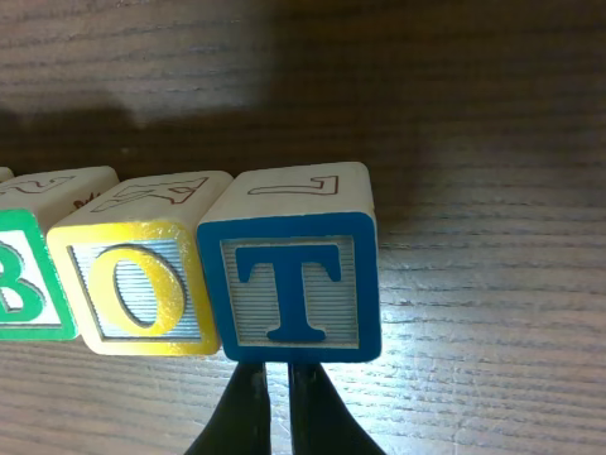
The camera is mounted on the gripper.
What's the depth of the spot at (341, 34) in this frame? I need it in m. 0.082 m
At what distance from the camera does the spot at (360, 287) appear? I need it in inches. 2.7 in
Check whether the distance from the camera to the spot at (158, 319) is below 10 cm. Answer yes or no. yes
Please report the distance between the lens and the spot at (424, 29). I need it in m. 0.080 m
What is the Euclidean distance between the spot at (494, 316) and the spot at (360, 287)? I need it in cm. 5.1 cm
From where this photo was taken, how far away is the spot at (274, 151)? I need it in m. 0.092 m
